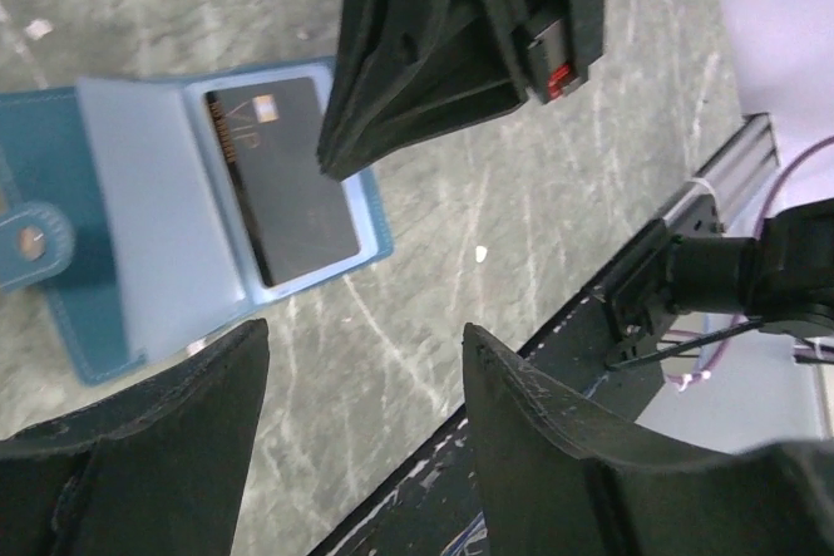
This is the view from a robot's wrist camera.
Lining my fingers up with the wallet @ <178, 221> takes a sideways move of 8 cm left.
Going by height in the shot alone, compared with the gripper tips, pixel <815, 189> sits higher.
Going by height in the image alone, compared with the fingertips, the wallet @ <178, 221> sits higher.
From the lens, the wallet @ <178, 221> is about 22 cm away.
